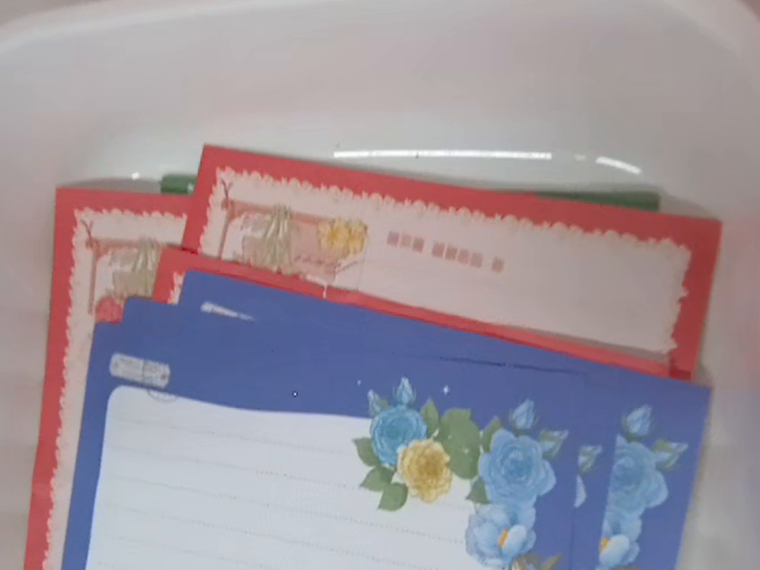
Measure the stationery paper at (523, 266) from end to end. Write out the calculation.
Real size ≈ 17.5 cm
Edges: (191, 209), (708, 299)
Size in pixels = √((708 − 191)² + (299 − 209)²) = 525 px
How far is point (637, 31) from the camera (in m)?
0.182
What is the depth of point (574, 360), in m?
0.228
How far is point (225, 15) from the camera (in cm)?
21.2
